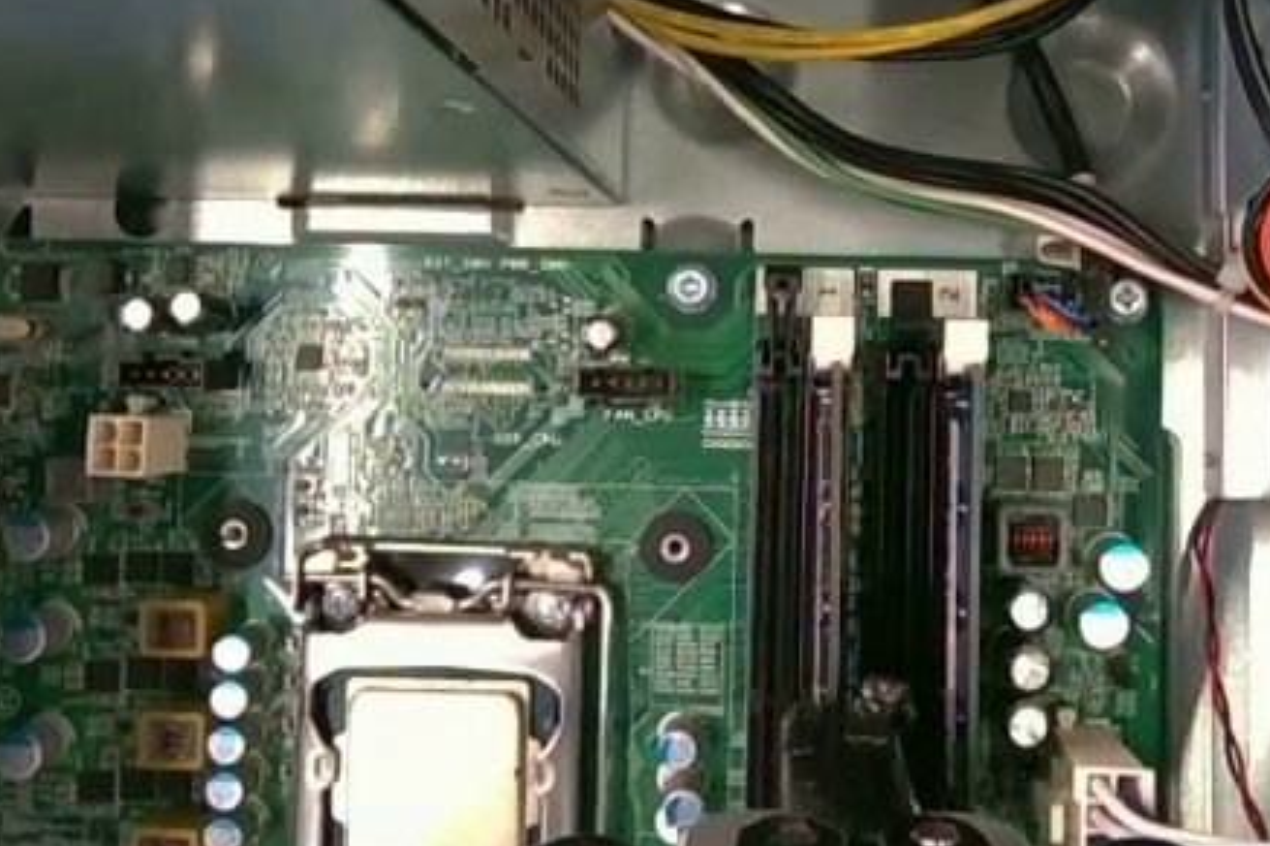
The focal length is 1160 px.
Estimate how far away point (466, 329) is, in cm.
19.5
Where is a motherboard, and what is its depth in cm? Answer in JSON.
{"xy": [289, 585], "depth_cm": 19.3}
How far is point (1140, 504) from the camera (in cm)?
19.0
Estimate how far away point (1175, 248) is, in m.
0.185
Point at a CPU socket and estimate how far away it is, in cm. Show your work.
Location: (451, 664)
Opposite edges: (296, 741), (607, 748)
Size in the image = sqrt((607 - 296)^2 + (748 - 741)^2) = 311 px
Physical size: about 5.0 cm
Depth = focal length * physical size / size in the image = 1160 * 5.0 / 311 = 18.6 cm
